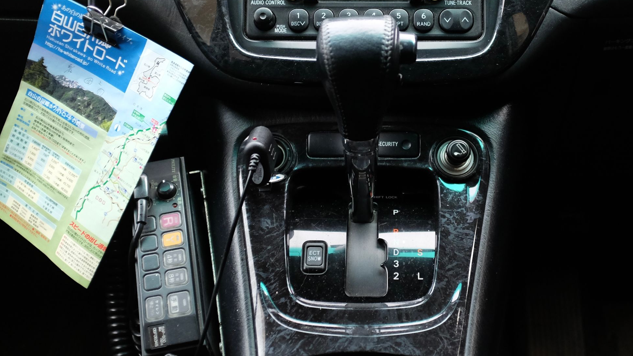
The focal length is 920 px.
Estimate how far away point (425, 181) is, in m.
0.81
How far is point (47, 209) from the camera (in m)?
0.77
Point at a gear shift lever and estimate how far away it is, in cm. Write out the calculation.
Pixel: (360, 123)
Endpoints: (362, 17), (364, 295)
Size in the image = √((364 − 362)² + (295 − 17)²) = 278 px
Real size ≈ 19.8 cm
Distance = focal length × real size ÷ size in the image = 920 × 19.8 ÷ 278 = 65.5 cm
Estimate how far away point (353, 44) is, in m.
0.64
